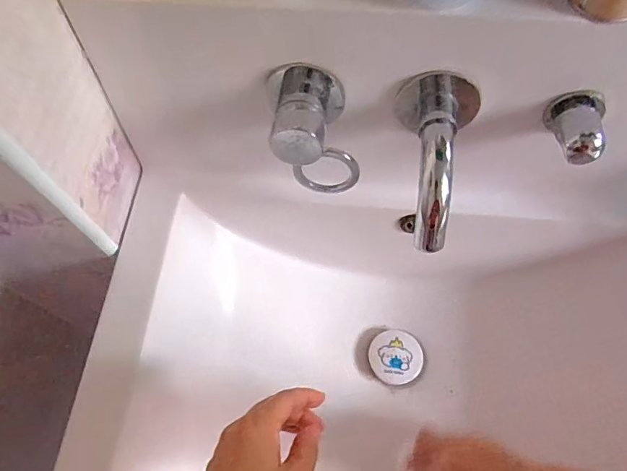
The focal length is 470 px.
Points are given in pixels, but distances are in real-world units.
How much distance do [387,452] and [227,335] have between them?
221 millimetres

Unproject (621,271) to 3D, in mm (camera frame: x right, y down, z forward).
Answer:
(313, 37, 480)

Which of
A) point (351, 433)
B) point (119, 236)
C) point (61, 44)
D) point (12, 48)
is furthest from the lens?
point (351, 433)

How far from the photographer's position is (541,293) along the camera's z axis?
1.732ft

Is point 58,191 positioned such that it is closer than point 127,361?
Yes

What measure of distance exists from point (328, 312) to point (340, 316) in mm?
16

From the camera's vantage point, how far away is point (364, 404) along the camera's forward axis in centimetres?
54.8

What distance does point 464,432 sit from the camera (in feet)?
1.689

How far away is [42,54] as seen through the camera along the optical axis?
339 millimetres

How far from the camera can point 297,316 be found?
57.0 centimetres

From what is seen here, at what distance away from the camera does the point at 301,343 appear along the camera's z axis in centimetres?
56.4

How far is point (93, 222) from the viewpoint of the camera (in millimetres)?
433

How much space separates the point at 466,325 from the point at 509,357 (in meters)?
0.057

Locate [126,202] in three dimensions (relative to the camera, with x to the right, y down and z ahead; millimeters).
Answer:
(-195, -34, 494)

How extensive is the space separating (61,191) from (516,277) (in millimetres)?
477

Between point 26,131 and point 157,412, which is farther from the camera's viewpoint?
point 157,412

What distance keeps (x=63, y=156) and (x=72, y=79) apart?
0.203 ft

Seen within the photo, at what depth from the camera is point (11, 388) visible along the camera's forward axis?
22.98 inches

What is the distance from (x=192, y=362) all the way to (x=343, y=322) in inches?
7.33

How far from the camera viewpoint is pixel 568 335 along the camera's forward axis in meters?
0.504

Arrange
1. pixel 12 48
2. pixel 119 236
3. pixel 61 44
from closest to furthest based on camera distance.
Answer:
pixel 12 48
pixel 61 44
pixel 119 236

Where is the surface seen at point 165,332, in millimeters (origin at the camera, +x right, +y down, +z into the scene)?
(-146, 96, 466)

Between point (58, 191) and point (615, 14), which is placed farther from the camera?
point (58, 191)
